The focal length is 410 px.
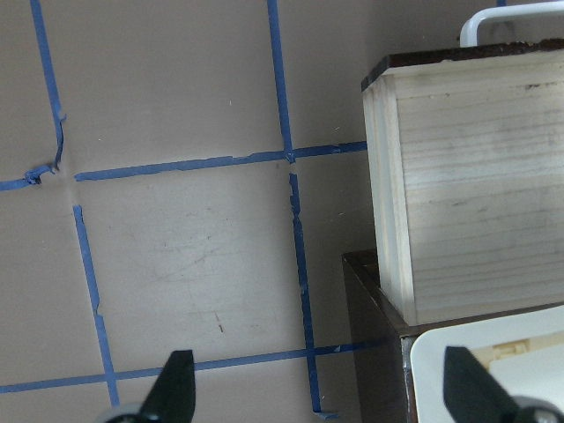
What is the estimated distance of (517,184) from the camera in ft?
1.142

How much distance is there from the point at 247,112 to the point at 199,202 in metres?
0.112

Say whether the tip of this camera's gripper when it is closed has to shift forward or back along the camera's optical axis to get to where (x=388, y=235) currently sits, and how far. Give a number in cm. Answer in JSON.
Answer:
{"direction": "forward", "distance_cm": 16.3}

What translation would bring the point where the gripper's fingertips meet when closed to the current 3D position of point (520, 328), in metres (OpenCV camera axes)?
(0.132, 0.013, 0.090)

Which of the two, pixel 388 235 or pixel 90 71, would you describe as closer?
pixel 388 235

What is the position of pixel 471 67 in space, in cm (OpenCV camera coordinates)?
(13.0, -10.1, 28.4)

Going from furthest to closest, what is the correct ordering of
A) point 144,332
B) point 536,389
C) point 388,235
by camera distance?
point 144,332 → point 388,235 → point 536,389

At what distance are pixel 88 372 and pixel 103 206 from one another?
0.663 ft

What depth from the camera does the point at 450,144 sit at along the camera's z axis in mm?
344

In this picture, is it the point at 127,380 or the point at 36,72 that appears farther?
the point at 127,380

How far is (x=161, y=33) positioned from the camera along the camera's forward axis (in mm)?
427

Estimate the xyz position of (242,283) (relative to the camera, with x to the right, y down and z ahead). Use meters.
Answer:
(-0.048, 0.082, 0.476)

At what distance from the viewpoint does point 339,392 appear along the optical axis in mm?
504

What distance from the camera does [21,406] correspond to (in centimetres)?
48.9

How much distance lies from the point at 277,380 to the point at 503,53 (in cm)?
41.4

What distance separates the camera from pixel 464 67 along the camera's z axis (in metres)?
0.282

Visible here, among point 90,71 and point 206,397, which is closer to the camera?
point 90,71

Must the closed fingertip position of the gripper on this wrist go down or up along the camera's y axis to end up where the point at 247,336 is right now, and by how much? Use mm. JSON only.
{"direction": "down", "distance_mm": 89}

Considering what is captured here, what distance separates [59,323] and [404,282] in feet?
1.306

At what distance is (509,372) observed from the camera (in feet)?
0.782

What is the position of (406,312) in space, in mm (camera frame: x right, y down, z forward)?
(89, 73, 299)

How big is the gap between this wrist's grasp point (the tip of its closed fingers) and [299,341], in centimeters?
34.5

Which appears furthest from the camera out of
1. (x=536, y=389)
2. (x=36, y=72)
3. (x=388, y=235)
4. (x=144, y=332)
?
(x=144, y=332)

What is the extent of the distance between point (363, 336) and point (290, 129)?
0.754 feet

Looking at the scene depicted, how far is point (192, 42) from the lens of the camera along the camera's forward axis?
43.0 centimetres

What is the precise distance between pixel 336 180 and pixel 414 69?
19.7cm

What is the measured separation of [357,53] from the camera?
43.9cm
